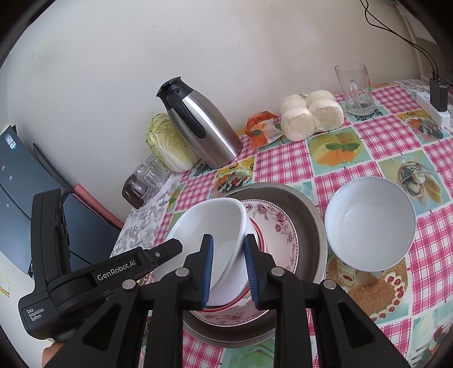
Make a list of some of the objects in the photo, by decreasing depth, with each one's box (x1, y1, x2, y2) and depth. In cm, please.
green cabbage: [146, 114, 199, 173]; 49.9 cm
orange plastic packet: [245, 111, 283, 149]; 40.2 cm
packaged white buns: [280, 94, 308, 115]; 34.1 cm
packaged white buns: [281, 107, 315, 141]; 32.2 cm
packaged white buns: [305, 90, 336, 108]; 30.9 cm
packaged white buns: [309, 98, 344, 131]; 28.5 cm
floral plate: [192, 199, 298, 327]; 22.3 cm
metal basin: [184, 183, 327, 348]; 17.7 cm

